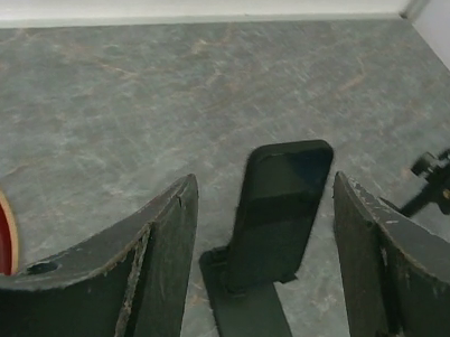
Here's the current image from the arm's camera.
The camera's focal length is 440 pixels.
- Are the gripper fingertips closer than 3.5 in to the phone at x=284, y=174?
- No.
